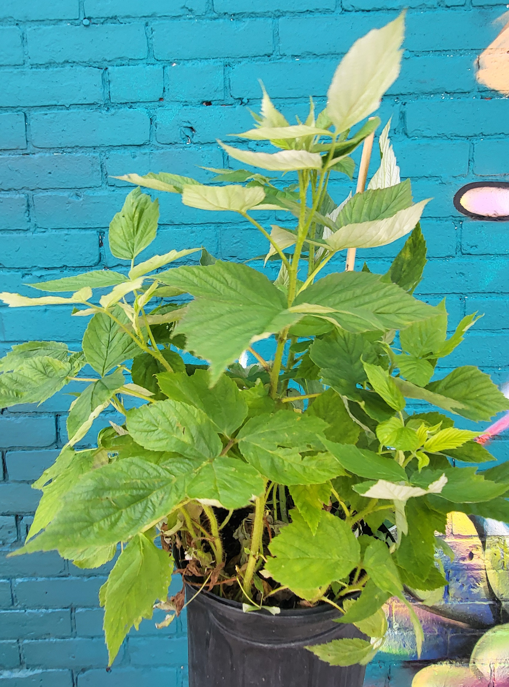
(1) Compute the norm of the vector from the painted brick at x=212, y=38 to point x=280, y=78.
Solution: 14.1 cm
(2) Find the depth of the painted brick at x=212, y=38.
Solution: 115.9 cm
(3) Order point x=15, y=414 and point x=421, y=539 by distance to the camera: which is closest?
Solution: point x=421, y=539
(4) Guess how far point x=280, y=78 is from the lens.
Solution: 117.9 cm
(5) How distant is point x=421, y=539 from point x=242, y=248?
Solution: 80.7 cm
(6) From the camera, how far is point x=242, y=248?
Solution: 125.5 cm
